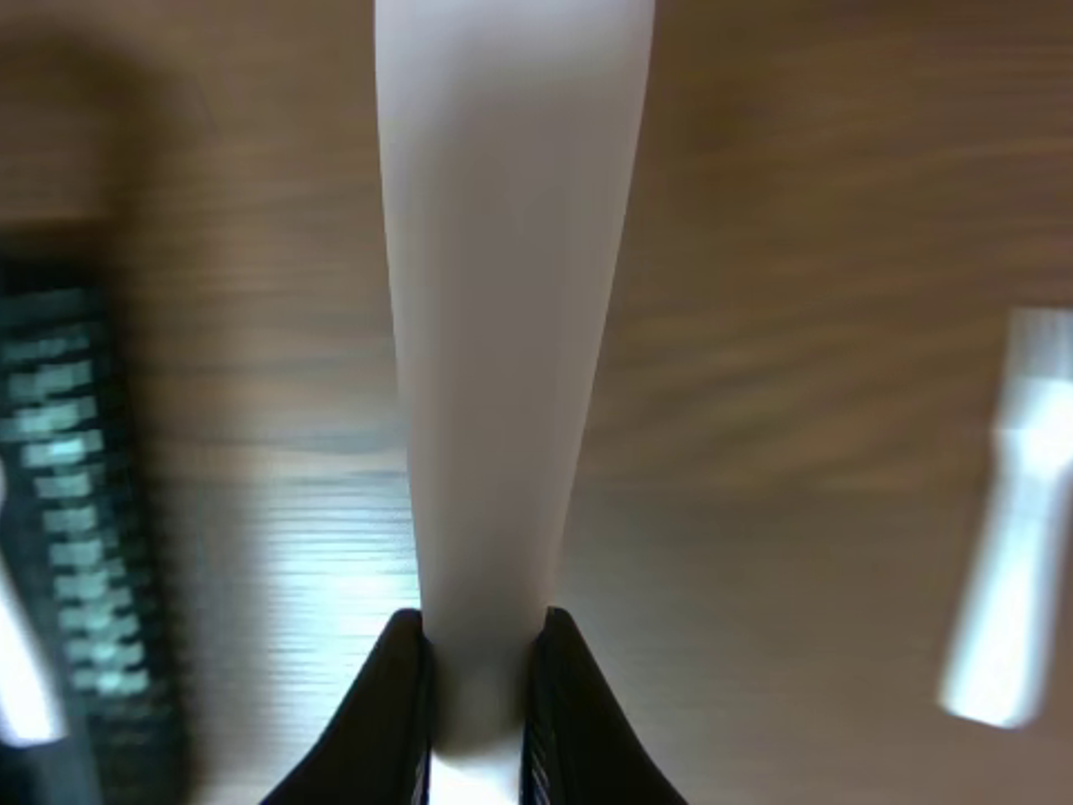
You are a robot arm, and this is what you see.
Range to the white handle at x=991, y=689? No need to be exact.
28 centimetres

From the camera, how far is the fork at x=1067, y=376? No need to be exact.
25 centimetres

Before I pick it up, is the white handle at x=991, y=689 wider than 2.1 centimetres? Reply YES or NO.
YES

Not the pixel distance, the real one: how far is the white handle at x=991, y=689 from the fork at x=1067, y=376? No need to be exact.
13 centimetres

